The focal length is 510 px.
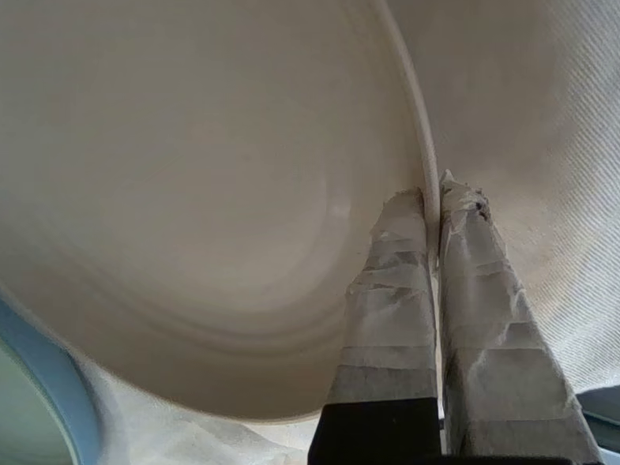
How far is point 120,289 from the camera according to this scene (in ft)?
0.757

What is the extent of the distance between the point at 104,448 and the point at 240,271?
152 millimetres

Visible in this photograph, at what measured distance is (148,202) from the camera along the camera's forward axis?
21.4cm

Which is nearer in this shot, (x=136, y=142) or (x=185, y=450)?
(x=136, y=142)

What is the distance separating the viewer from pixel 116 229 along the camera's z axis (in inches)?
8.85

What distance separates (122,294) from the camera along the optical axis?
0.756ft

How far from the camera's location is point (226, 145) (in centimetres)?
18.9

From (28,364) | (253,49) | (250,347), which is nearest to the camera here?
(253,49)

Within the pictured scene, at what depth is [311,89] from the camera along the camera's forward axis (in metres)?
0.162

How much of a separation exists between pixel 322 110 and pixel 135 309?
0.124 meters

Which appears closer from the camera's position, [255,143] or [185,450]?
[255,143]

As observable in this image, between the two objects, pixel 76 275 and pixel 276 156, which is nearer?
pixel 276 156

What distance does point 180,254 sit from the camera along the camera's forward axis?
0.219 metres

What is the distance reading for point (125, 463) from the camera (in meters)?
0.294

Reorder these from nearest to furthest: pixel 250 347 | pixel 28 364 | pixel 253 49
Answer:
pixel 253 49, pixel 250 347, pixel 28 364

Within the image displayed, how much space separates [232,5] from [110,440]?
233 millimetres

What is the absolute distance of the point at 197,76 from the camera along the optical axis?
182mm

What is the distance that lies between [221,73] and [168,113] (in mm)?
29

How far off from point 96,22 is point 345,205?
106 millimetres

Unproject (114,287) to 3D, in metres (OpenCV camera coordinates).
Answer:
(-0.081, 0.023, 0.231)

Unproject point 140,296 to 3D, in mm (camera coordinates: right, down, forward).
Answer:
(-70, 27, 229)

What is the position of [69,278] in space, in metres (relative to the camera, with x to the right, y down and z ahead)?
(-0.098, 0.019, 0.230)
